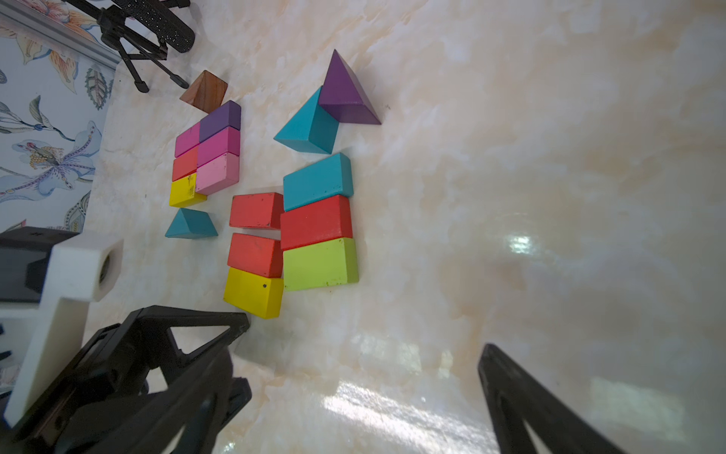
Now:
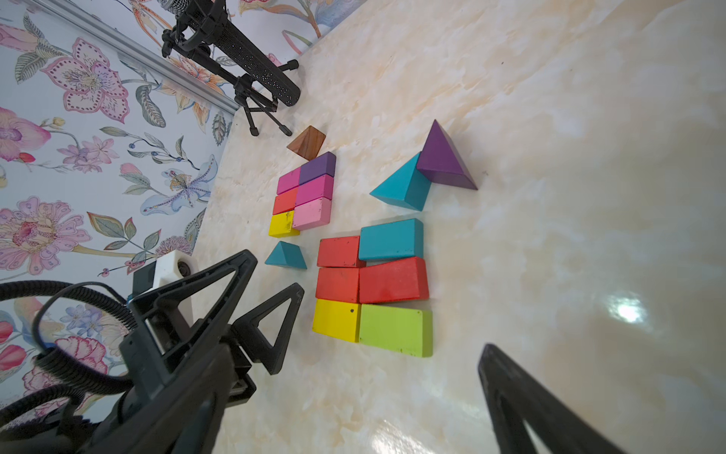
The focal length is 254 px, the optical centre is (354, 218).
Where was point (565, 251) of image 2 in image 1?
[455, 172]
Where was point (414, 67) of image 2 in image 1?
[316, 0]
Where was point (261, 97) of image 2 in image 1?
[141, 39]
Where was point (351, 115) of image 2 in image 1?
[253, 58]
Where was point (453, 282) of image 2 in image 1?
[363, 219]
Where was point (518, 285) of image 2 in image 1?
[418, 211]
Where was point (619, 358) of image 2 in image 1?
[495, 257]
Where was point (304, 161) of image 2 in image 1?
[204, 115]
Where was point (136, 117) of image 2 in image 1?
out of view
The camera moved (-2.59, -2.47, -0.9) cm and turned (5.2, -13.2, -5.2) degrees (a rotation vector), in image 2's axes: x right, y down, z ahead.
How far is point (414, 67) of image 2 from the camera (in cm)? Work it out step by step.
Match in image 1: (316, 0)
Lens distortion: small, but non-square pixels can throw off triangulation
Depth by eye ≈ 28.4 cm
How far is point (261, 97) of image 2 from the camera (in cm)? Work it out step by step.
Match in image 1: (141, 39)
Lens distortion: small, but non-square pixels can throw off triangulation
Depth by eye ≈ 45.0 cm
